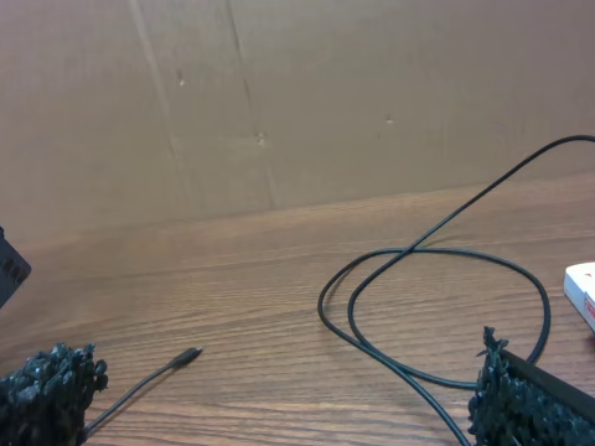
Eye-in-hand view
Please compute the straight-line distance between the cardboard wall at [291, 99] and the spot at pixel [559, 198]. I need it in inches.
14.8

distance camera the spot at pixel [187, 358]
I need it in inches.
14.7

How far apart, point to point, are the spot at pixel [283, 247] and the spot at pixel [320, 371] in inches?
9.0

Camera-wise, the spot at pixel [279, 102] or the spot at pixel [222, 353], which is closer?
spot at pixel [222, 353]

